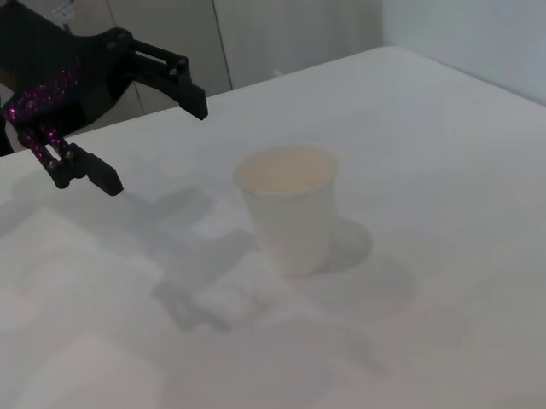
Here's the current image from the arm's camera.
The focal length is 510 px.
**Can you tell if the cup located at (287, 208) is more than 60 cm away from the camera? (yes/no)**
no

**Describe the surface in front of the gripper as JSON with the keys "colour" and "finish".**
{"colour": "white", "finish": "smooth, slightly glossy"}

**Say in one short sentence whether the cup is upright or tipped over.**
The cup is standing upright.

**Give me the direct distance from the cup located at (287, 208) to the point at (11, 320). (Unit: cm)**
The distance is about 22.8 cm.

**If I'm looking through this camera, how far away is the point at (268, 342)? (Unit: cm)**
It's 34.3 cm away.

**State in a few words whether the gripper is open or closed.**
Open, holding nothing

